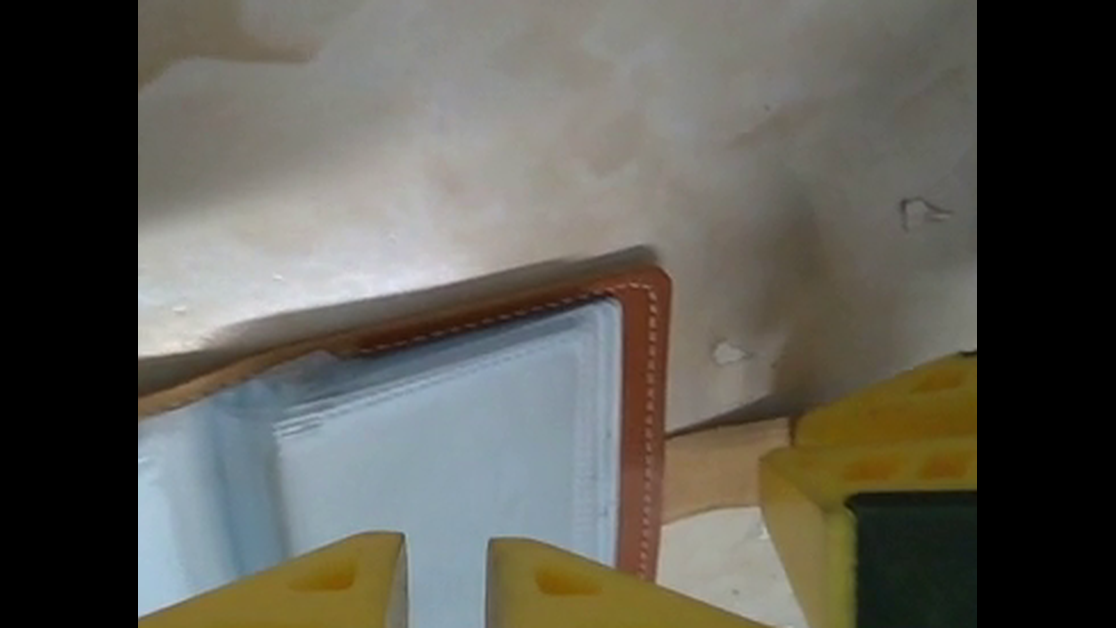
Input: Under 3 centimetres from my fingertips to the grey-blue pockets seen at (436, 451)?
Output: no
